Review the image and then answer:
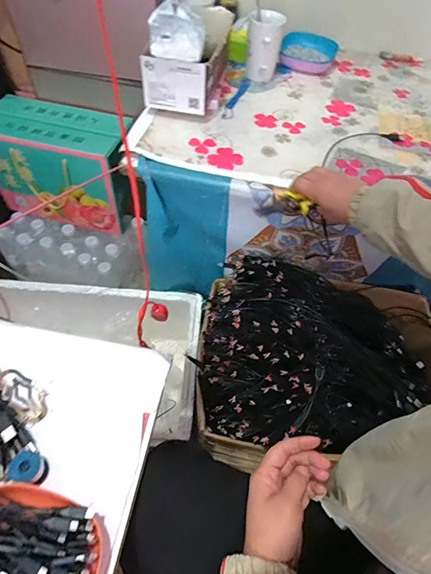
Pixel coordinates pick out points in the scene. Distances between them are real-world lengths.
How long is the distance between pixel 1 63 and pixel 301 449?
1056 mm

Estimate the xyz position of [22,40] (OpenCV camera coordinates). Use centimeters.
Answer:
(-40.8, -52.0, 78.9)

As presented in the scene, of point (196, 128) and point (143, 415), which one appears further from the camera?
point (196, 128)

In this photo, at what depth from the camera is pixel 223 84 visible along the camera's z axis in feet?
2.656

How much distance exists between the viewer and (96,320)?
3.218 ft

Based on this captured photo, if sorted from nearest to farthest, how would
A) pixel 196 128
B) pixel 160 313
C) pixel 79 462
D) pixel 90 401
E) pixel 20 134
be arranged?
pixel 79 462, pixel 90 401, pixel 160 313, pixel 196 128, pixel 20 134

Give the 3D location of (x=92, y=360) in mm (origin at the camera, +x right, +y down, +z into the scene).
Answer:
(-153, 91, 466)

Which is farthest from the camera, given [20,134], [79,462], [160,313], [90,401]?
[20,134]

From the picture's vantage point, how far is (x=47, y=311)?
3.055ft

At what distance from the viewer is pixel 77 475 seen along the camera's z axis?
1.277 feet

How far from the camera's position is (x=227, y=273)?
0.847 meters

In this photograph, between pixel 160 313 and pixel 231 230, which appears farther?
pixel 231 230

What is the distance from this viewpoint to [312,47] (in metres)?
0.898

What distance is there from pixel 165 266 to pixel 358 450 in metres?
0.533

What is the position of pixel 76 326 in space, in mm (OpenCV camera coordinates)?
(-366, 104, 981)

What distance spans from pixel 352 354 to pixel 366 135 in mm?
427

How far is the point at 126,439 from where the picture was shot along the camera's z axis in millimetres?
413

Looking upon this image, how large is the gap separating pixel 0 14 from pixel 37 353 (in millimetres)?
724

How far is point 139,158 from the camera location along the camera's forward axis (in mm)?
656

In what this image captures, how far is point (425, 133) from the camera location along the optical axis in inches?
29.47

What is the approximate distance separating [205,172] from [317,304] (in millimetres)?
342

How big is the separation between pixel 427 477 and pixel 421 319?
594 mm

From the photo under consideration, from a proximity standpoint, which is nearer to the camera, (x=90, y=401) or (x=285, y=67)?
(x=90, y=401)
